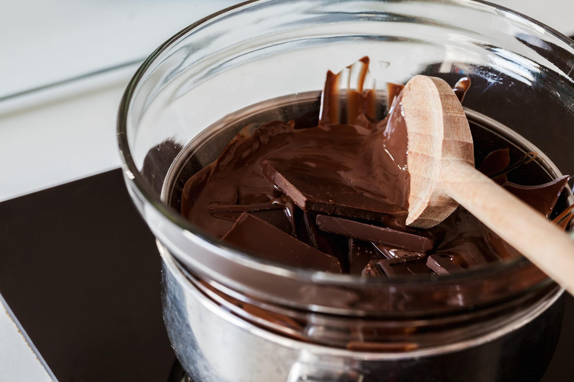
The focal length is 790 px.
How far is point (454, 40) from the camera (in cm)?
40.5
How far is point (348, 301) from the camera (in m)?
0.27
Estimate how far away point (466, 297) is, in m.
0.27
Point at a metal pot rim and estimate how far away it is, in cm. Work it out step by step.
Location: (342, 351)
Edge pixels: (176, 280), (543, 311)
Size in pixels = sqrt((543 - 176)^2 + (311 - 280)^2) = 368 px
True size: about 13.6 cm
Distance = focal length * true size / size in pixels = 790 * 13.6 / 368 = 29.2 cm
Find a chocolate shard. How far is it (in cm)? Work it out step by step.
Location: (326, 192)
Edge pixels: (263, 169), (405, 216)
Size in pixels = sqrt((405 - 263)^2 + (216 - 169)^2) = 150 px
True size: about 6.8 cm
Distance = focal length * true size / size in pixels = 790 * 6.8 / 150 = 35.8 cm
